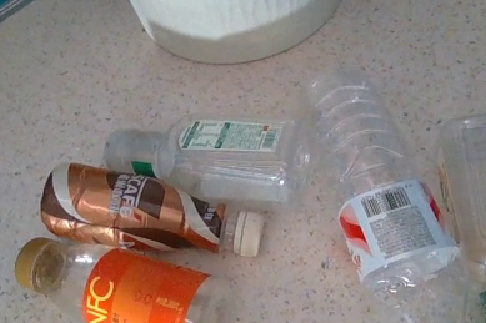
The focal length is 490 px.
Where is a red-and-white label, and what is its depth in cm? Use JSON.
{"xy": [391, 223], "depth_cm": 30.3}
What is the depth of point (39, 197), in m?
0.436
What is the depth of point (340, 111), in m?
0.352
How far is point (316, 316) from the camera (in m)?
0.344
